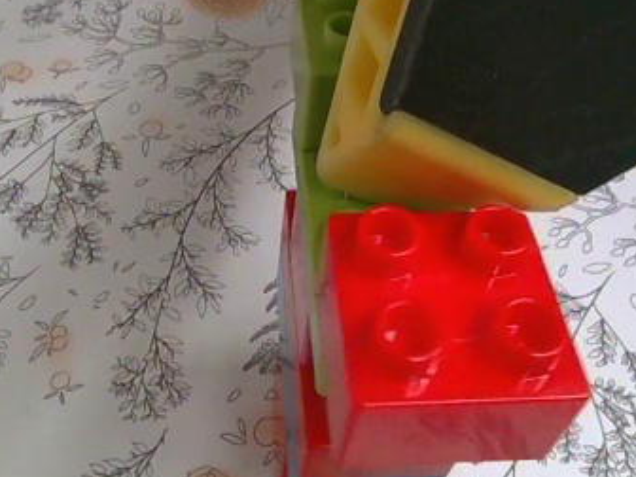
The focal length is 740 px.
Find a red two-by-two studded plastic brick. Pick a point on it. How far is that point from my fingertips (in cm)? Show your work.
Where the fingertips would meet: pixel (304, 443), depth ≈ 9.4 cm
Red two-by-two studded plastic brick: pixel (455, 362), depth ≈ 9.6 cm
Forward = object depth − fingertip depth = 9.6 − 9.4 = 0.2 cm
Right of the fingertips ≈ 2.0 cm
Down from the fingertips ≈ -1.0 cm
Straight-line distance = √(forward² + right² + down²) = √(0.2² + 2.0² + (-1.0)²) = 2.2 cm
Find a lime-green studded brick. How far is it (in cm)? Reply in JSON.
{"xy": [328, 0], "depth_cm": 14.7}
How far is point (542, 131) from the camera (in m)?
0.10
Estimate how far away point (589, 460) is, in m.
0.22
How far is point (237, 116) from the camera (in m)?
0.30
